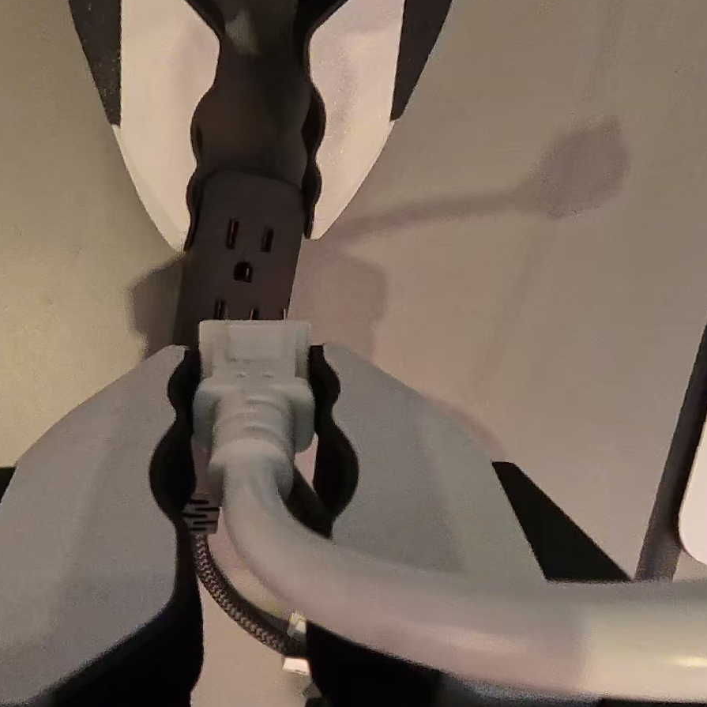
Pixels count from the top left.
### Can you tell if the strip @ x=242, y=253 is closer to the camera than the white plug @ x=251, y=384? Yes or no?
no

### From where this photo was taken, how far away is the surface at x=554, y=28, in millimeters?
282 millimeters

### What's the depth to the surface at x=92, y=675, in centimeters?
6.1 centimeters

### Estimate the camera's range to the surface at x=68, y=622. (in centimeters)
6.5 centimeters

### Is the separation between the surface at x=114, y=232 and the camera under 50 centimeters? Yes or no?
yes

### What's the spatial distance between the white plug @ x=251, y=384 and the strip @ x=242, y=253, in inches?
4.8 inches

